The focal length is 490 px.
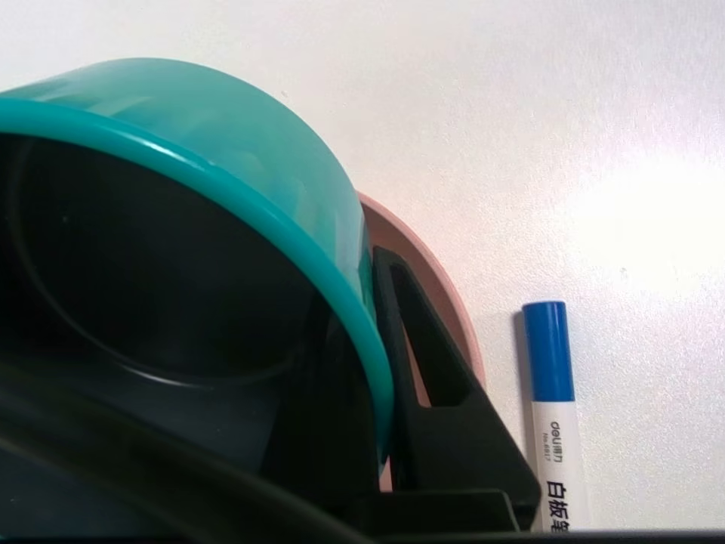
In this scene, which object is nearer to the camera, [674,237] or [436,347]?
[436,347]

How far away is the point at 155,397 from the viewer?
0.111 metres

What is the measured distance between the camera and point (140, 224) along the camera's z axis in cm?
10.0

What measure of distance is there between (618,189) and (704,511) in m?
0.126

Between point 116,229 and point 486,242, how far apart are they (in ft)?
0.530

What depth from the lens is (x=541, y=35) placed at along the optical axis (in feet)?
0.771

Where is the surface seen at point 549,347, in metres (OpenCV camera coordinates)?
(0.071, 0.029, 0.192)

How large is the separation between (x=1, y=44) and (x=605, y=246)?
1.349ft

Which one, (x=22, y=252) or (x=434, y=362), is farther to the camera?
(x=22, y=252)

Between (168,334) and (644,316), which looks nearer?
(168,334)

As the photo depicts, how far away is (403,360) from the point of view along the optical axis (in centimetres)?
6.5

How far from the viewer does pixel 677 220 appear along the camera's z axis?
0.205 meters

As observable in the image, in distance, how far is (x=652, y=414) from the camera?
193mm

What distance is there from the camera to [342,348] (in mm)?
65

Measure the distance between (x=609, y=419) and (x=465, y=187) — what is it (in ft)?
0.369

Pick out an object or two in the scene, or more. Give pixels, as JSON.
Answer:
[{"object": "teal wall", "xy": [264, 150]}]

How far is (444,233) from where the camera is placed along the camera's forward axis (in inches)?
8.90

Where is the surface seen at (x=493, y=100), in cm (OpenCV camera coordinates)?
(6.1, -8.0, 23.4)
